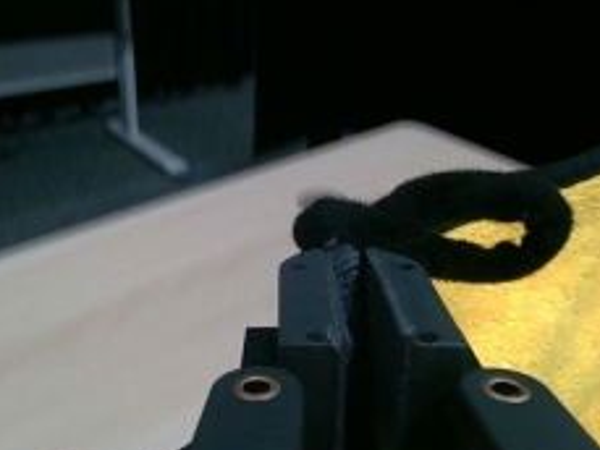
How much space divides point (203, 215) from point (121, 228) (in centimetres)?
6.9

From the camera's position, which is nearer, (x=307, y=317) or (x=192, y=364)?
(x=307, y=317)

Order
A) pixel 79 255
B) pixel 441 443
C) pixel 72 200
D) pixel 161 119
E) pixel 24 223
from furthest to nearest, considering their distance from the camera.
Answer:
pixel 161 119 → pixel 72 200 → pixel 24 223 → pixel 79 255 → pixel 441 443

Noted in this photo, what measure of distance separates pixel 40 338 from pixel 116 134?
6.905 feet

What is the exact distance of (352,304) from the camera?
109 mm

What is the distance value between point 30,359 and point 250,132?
2203 millimetres

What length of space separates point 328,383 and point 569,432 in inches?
1.27

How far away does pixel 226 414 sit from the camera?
0.066 metres

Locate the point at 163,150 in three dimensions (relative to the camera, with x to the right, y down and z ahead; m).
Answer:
(-0.518, -0.281, 2.181)

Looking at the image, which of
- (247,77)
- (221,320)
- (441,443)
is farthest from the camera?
(247,77)

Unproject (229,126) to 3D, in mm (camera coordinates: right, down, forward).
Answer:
(-310, -427, 2526)

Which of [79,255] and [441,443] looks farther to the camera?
[79,255]

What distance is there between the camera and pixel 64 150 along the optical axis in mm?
2204

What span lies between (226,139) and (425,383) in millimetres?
2390

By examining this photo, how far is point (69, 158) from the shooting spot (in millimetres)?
2163

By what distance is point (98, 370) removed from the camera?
334 mm

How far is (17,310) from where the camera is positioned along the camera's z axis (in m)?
0.372

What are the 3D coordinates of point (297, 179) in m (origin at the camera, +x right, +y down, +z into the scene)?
(-0.003, -0.045, 0.571)

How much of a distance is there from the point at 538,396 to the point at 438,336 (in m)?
0.015

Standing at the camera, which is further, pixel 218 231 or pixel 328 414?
pixel 218 231

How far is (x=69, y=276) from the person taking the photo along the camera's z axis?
1.337 ft

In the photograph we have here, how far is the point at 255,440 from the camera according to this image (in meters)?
0.061

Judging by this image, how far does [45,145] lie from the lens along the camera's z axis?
7.324ft
